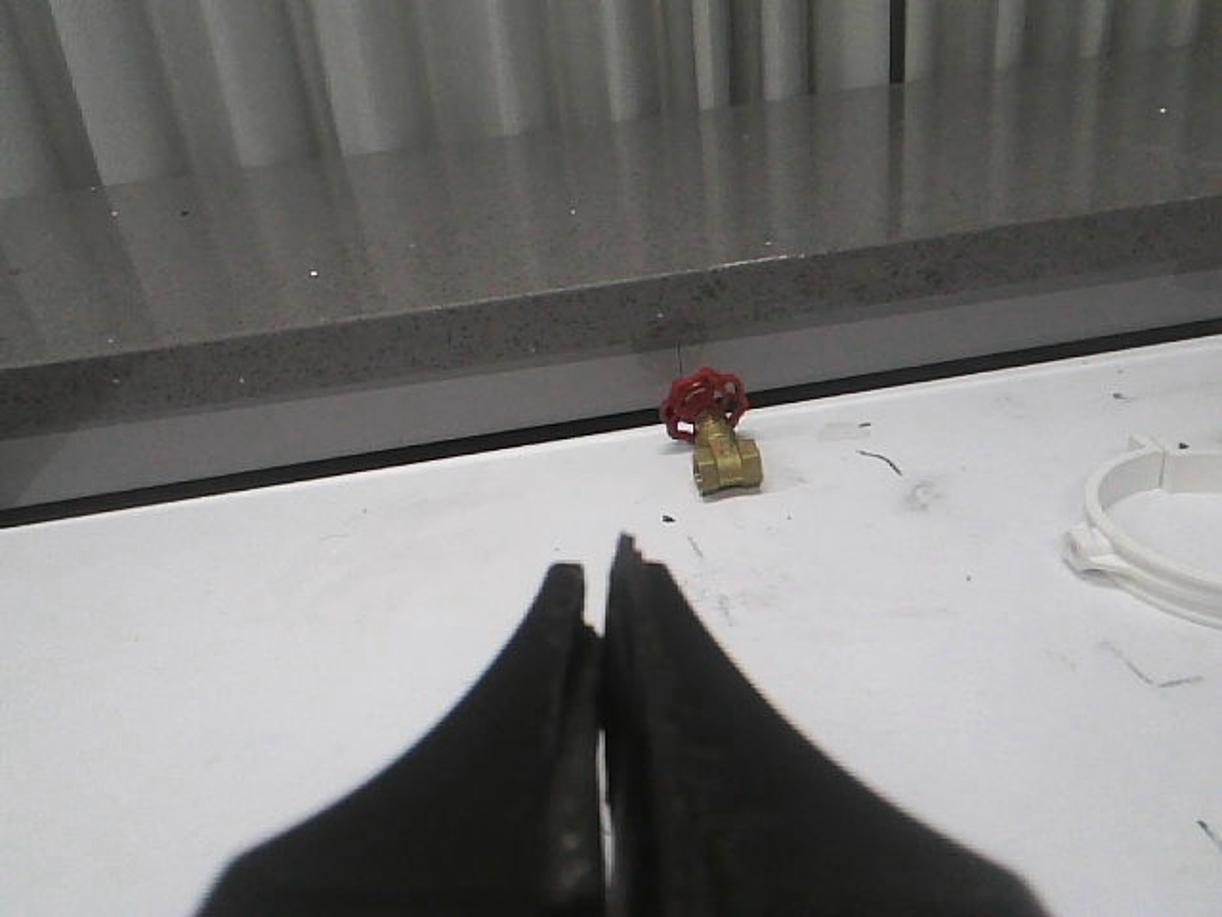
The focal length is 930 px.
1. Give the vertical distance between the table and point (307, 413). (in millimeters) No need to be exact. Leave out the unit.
40
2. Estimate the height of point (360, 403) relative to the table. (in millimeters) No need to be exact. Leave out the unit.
41
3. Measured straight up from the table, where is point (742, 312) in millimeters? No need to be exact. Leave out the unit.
65
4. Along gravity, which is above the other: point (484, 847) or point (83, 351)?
point (484, 847)
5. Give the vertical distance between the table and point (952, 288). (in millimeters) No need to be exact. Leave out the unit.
62
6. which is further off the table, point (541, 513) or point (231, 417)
point (231, 417)
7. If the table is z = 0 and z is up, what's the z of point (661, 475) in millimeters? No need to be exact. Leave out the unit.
0
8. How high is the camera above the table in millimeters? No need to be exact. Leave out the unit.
258
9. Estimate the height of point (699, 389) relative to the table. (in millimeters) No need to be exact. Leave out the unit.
40
